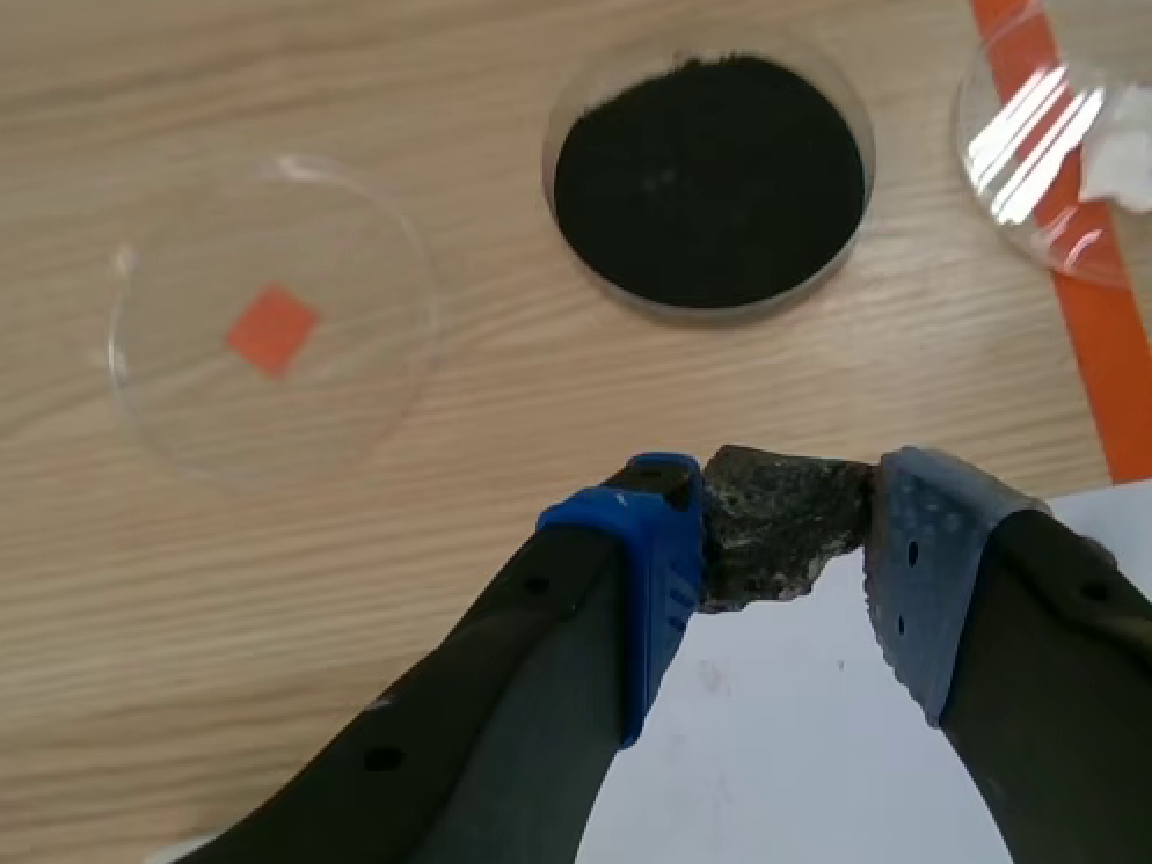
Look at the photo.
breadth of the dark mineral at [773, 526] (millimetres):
24
